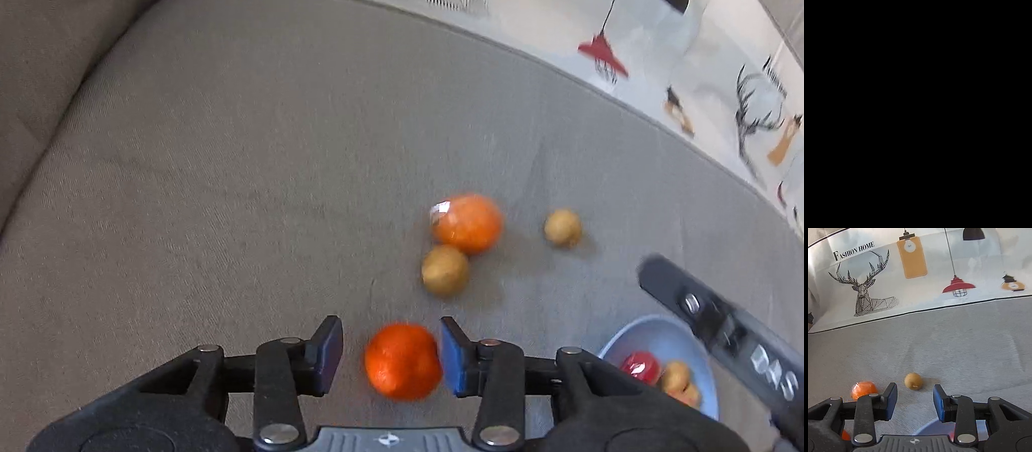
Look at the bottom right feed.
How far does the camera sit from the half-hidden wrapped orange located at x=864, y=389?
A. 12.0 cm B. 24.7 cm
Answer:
B. 24.7 cm
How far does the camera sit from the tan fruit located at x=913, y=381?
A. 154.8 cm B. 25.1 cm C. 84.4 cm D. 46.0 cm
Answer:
B. 25.1 cm
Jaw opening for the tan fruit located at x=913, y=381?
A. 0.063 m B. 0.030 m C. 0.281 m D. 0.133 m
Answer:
B. 0.030 m
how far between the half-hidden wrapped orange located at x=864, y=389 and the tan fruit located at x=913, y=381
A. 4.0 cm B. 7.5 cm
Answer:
B. 7.5 cm
